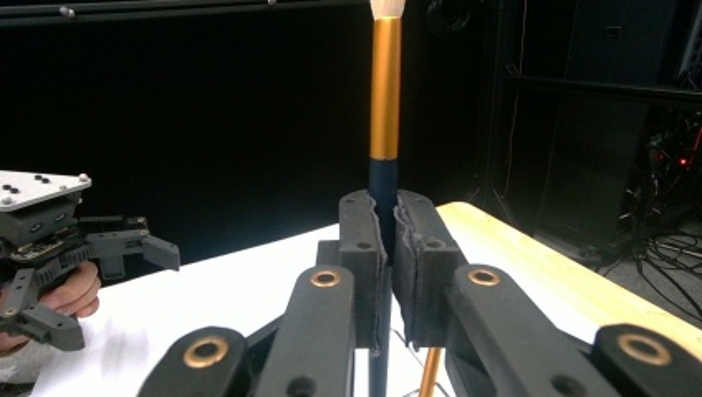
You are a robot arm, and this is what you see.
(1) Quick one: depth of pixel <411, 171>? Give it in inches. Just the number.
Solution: 50.9
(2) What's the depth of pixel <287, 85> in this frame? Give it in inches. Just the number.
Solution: 39.2
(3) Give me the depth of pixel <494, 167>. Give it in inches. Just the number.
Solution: 53.6
